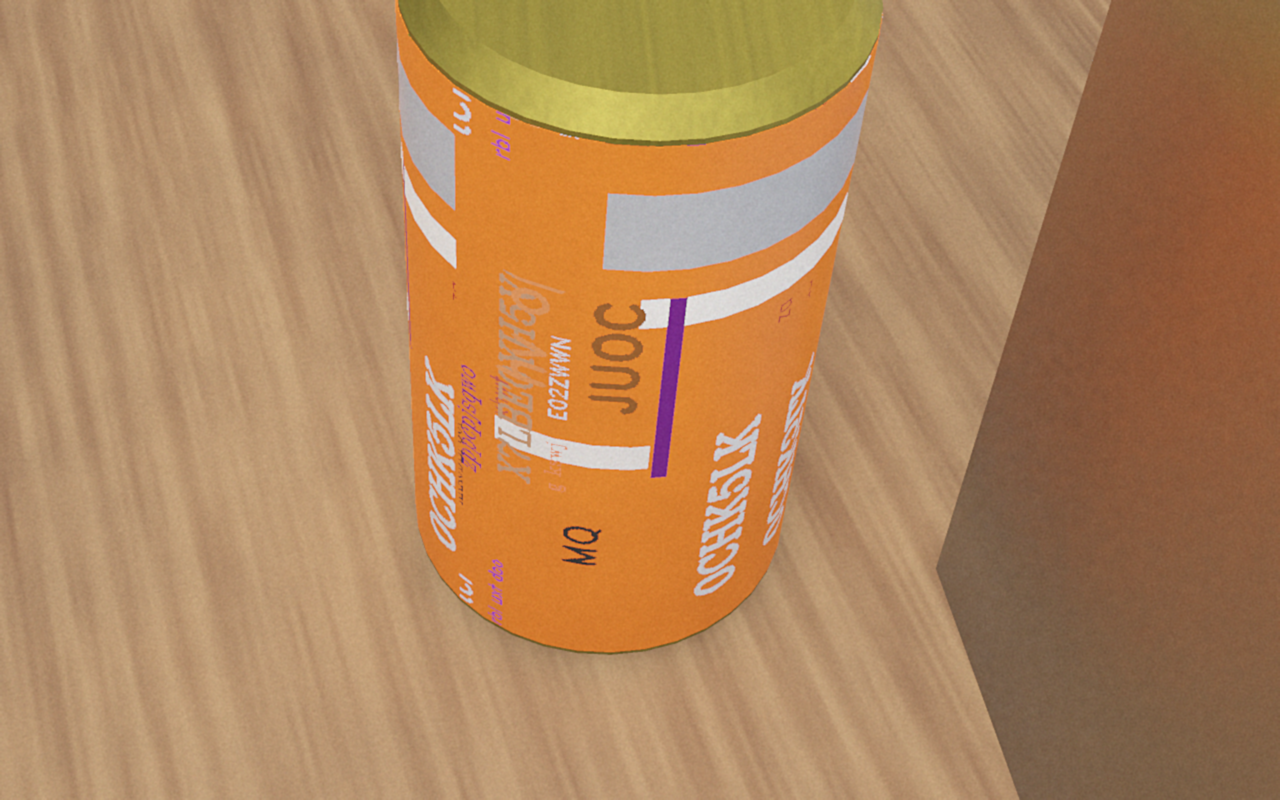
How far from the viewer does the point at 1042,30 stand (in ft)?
1.466

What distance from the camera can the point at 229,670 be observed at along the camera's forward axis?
31.5 cm

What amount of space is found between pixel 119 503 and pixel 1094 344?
176mm

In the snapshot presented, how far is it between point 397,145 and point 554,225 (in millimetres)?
169

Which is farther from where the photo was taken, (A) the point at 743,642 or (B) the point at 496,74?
(A) the point at 743,642

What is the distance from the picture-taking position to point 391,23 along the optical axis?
0.433 m

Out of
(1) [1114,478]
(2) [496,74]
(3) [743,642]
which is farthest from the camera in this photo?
(3) [743,642]

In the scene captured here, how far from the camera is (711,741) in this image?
312 millimetres

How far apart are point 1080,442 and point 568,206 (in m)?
0.083

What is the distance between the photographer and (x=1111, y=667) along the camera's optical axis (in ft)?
0.870

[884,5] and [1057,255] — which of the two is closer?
[1057,255]

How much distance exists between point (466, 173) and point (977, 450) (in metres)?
0.108

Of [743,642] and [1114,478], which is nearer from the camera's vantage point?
[1114,478]

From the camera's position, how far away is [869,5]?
250mm

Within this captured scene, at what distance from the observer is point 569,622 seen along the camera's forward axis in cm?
31.0

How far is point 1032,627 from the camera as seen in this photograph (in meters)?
0.294

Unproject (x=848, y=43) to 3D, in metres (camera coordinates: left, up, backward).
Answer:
(-0.027, 0.046, -0.243)

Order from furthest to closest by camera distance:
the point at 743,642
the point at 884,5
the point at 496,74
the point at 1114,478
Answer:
the point at 884,5
the point at 743,642
the point at 1114,478
the point at 496,74

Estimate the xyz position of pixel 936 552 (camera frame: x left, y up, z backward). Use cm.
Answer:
(-5.4, -2.8, -34.1)

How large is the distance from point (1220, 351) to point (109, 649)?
190mm

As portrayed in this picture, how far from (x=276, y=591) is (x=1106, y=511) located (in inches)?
5.70

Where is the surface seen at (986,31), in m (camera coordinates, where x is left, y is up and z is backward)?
(-0.083, 0.088, -0.445)

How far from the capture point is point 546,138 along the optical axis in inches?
9.21
